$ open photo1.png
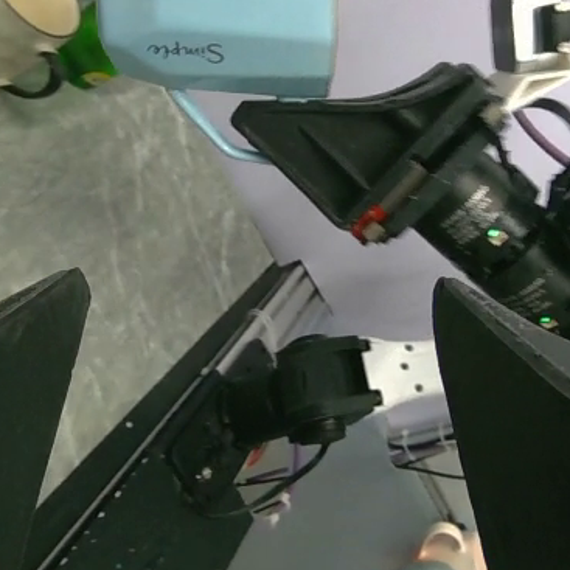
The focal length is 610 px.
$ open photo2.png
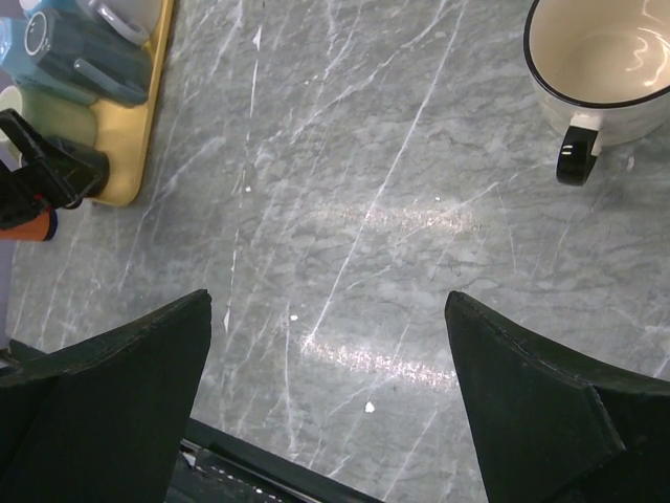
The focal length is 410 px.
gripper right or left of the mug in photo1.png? Right
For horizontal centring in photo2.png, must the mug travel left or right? Left
